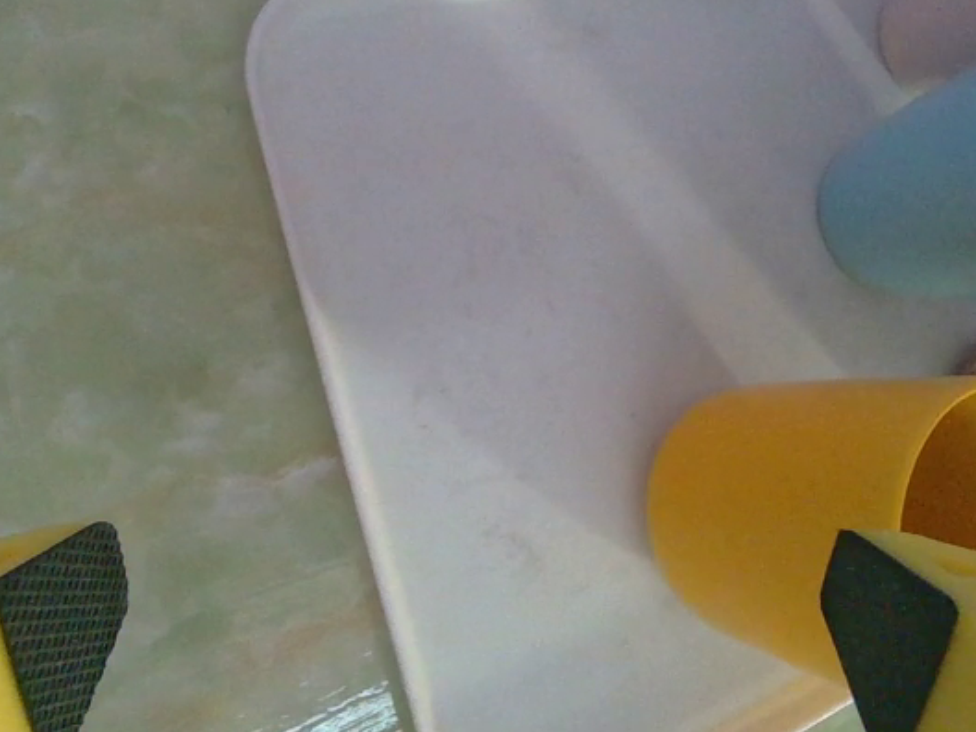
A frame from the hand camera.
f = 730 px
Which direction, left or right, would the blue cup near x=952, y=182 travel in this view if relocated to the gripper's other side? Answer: left
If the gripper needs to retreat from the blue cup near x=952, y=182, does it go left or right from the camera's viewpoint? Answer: left
